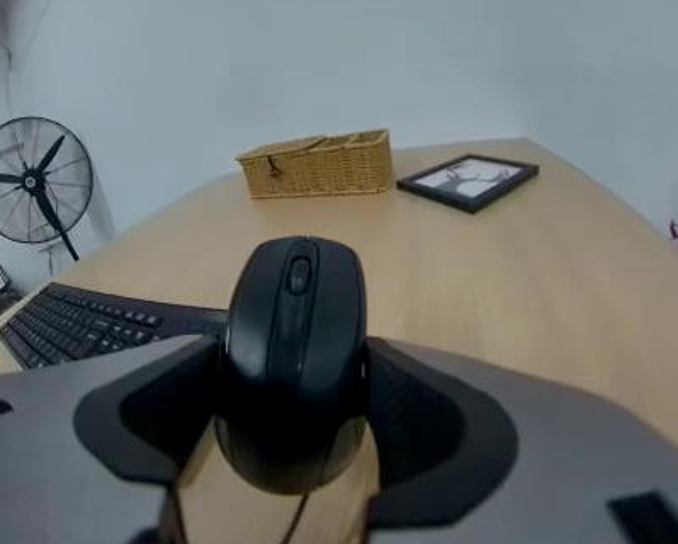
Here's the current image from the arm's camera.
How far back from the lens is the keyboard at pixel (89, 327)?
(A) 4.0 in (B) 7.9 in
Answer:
(B)
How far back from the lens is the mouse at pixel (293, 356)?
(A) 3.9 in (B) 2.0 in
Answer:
(A)
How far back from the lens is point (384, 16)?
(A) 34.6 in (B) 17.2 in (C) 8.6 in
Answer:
(B)
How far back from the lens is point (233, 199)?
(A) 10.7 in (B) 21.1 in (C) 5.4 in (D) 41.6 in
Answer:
(B)
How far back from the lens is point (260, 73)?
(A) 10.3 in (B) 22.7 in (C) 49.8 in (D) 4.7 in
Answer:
(B)
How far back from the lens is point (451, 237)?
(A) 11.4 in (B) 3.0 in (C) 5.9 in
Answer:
(A)
